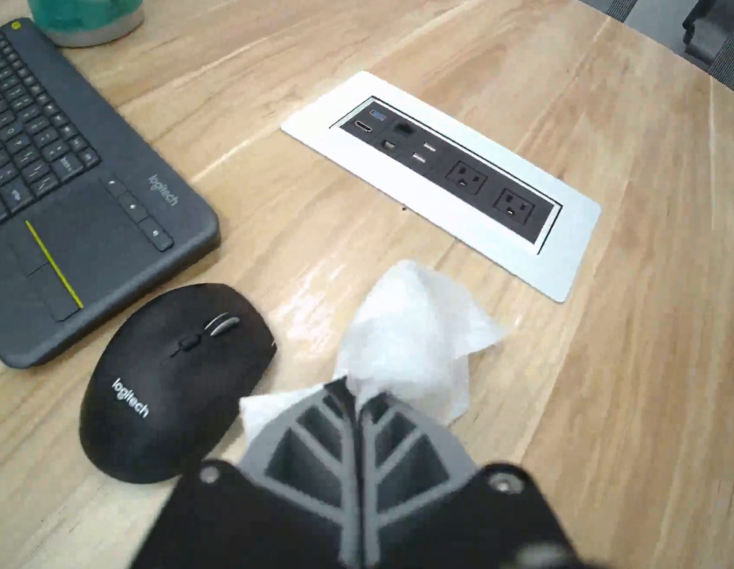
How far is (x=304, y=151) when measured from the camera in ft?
1.030

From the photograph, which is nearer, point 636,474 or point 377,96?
point 636,474

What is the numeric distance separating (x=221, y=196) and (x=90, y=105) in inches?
4.87

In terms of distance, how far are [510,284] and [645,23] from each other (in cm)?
238.2

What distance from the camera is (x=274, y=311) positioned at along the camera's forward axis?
0.241 metres

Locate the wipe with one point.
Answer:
(411, 337)

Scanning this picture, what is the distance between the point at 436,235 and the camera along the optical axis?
0.293m

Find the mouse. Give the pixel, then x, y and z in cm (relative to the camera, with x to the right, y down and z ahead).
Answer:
(174, 383), at (-8.2, 4.2, 17.4)

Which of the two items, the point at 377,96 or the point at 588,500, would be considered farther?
the point at 377,96

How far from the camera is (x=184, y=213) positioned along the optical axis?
0.790 ft

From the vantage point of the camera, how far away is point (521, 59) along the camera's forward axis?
17.99 inches

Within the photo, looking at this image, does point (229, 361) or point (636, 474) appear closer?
point (229, 361)

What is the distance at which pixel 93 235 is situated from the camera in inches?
8.86

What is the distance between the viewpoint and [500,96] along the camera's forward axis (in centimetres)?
40.5

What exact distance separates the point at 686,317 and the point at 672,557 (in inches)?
6.86

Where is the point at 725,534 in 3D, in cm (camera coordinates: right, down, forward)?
(22.1, 15.5, 21.3)

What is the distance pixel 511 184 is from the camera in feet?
1.101

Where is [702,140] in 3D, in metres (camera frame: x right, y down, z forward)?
(0.406, -0.172, 0.455)

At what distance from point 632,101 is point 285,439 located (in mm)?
558
